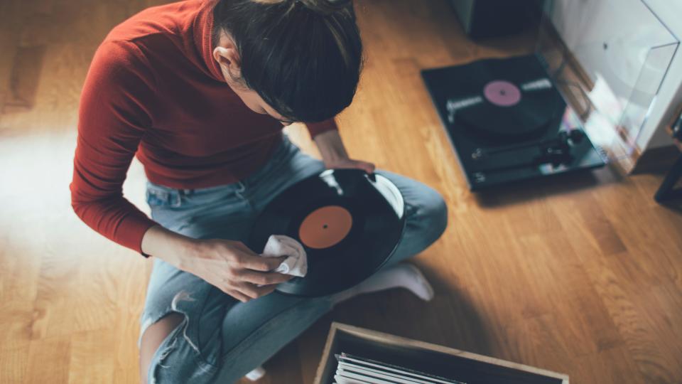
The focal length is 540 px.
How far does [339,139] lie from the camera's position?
1.14 m

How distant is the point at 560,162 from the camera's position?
1.38 meters

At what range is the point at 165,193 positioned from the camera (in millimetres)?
1036

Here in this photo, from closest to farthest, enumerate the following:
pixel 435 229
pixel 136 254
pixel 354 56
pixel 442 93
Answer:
pixel 354 56 → pixel 435 229 → pixel 136 254 → pixel 442 93

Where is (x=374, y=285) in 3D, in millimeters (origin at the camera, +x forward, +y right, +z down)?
(1207, 76, 210)

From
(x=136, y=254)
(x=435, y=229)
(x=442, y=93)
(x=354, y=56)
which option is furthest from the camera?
(x=442, y=93)

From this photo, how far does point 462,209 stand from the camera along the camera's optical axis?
1378 millimetres

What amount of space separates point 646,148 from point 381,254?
0.84 metres

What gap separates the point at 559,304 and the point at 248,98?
2.82 feet

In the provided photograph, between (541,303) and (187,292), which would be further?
(541,303)

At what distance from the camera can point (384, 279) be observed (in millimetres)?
1204

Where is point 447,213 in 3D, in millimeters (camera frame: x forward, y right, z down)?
(1272, 253, 51)

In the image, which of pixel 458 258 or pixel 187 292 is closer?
pixel 187 292

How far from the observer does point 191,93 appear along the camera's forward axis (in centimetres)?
84

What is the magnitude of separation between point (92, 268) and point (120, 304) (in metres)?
0.14

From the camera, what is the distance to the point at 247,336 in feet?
3.07

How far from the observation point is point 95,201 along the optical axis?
2.93 ft

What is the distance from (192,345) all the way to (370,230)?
363 mm

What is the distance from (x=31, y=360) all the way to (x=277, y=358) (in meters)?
0.54

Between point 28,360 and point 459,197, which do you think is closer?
point 28,360

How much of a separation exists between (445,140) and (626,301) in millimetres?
612

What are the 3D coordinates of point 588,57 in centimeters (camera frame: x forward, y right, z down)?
(150, 69, -38)

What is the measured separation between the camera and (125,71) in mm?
767
